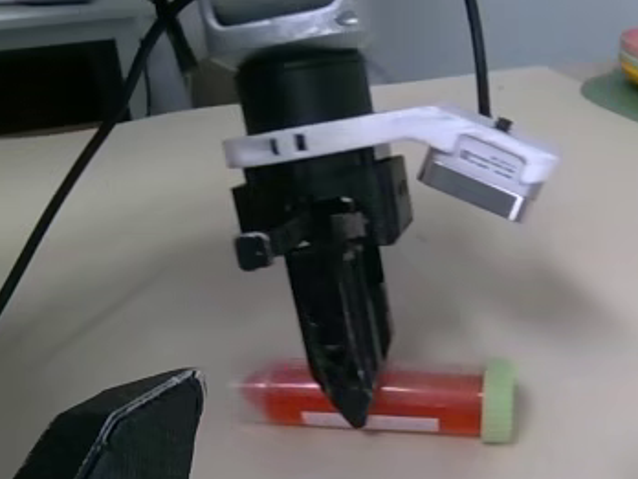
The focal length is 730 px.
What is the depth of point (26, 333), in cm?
36.2
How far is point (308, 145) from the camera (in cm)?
24.2
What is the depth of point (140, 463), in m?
0.077
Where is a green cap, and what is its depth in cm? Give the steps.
Position in the image: (501, 373)
Edge pixels: (497, 443), (500, 361)
Apparent size = √((500 - 497)² + (443 - 361)²) = 82 px
Actual size ≈ 3.3 cm
Depth = focal length × actual size / apparent size = 730 × 3.3 / 82 = 29.4 cm
